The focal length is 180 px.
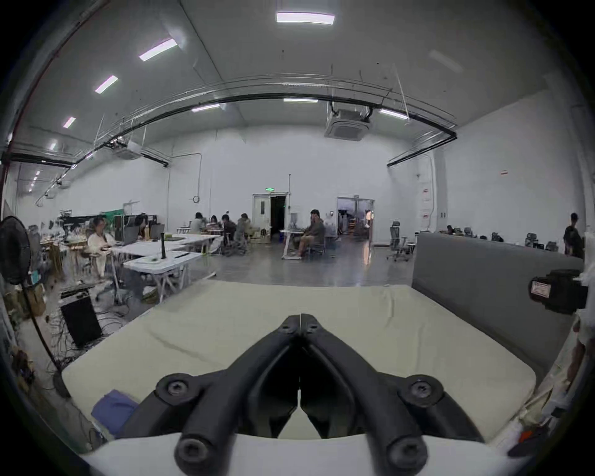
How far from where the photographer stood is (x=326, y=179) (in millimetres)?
7110

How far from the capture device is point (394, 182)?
23.293 feet

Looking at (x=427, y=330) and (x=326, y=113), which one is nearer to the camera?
(x=427, y=330)

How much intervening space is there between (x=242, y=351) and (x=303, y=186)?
7.029m

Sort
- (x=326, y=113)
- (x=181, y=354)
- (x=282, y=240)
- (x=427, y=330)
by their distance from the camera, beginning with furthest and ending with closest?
(x=282, y=240), (x=326, y=113), (x=427, y=330), (x=181, y=354)

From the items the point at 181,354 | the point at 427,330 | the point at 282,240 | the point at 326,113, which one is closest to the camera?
the point at 181,354

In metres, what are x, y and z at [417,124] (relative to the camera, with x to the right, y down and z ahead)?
(4.874, -4.647, 5.074)

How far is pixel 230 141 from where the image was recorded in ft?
22.346

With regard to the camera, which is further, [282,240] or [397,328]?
[282,240]

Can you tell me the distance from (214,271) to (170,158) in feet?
24.326

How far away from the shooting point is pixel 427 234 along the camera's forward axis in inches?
48.43

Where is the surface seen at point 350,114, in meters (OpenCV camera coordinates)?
(1.191, -2.796, 3.232)

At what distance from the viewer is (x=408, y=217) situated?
285.52 inches

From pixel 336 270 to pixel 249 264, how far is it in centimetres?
200.6

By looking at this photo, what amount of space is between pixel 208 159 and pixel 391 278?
8.275 m

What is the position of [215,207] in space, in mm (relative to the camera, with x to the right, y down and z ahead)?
(-3586, -1354, 7099)

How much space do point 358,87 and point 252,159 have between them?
5022 millimetres

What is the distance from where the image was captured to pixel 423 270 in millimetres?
1244

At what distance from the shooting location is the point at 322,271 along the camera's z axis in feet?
12.401

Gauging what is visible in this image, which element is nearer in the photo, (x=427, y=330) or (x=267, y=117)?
(x=427, y=330)

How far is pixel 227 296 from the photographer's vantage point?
1179 millimetres

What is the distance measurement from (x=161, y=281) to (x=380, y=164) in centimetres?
851.8

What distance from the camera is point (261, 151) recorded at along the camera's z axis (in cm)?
691.4
